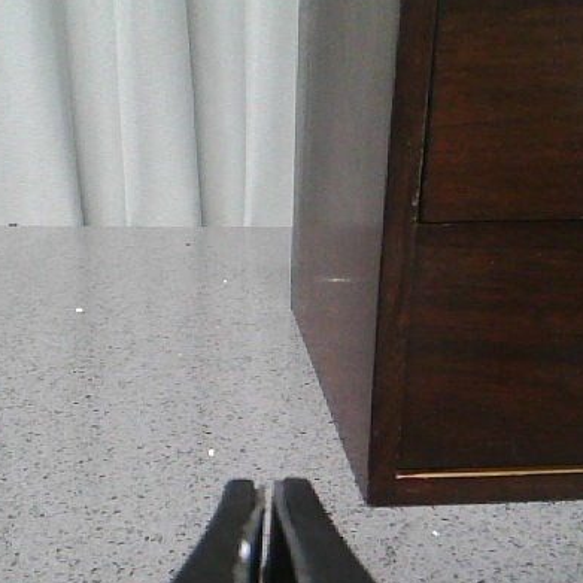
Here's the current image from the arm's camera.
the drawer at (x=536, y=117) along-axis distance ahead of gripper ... 0.158 m
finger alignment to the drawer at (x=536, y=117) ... right: 0.092 m, then up: 0.050 m
